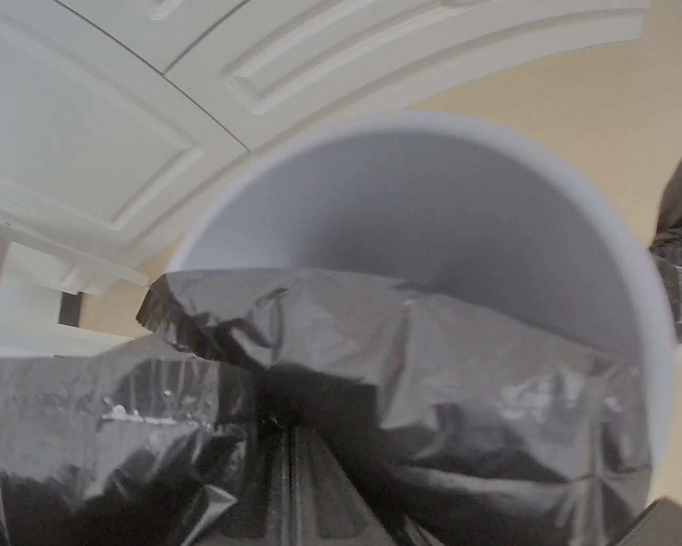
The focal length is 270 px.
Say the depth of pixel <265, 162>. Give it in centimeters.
12.8 cm from the camera.
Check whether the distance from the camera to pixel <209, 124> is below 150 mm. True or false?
false
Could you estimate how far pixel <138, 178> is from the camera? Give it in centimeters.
Depth: 37.2 cm.
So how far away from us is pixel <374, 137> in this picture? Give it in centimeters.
Roughly 11.2 cm.
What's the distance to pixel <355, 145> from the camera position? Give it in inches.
Its depth is about 4.6 in.
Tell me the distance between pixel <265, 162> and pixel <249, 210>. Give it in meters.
Close to 0.028 m.
